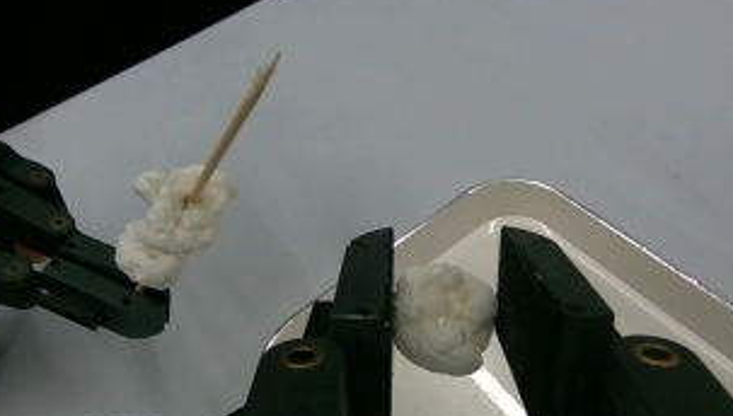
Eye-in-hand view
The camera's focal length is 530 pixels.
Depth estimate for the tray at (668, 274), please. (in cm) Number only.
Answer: 18
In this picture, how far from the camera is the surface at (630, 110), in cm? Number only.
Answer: 27
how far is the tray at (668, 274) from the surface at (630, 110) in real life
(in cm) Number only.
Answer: 12
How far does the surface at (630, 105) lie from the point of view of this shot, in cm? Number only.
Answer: 27
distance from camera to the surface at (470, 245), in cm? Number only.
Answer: 24
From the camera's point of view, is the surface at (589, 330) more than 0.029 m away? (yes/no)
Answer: yes
